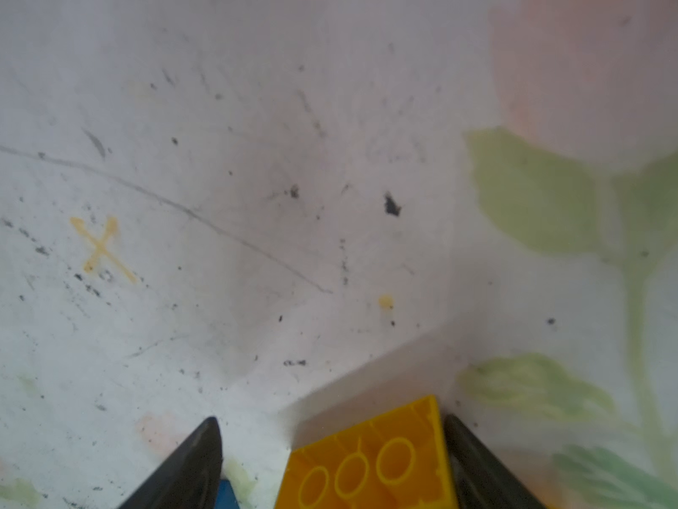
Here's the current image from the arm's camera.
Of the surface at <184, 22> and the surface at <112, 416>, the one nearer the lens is the surface at <184, 22>.
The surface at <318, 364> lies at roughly 10 centimeters from the camera.
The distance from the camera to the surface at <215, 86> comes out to 7 centimeters.
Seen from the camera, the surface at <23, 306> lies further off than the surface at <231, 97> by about 4 centimeters.
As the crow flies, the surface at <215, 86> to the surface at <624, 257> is 11 centimeters.
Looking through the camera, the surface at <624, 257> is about 7 centimeters away.
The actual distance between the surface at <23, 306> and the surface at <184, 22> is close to 12 centimeters.
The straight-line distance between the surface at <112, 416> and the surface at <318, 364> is 11 centimeters.
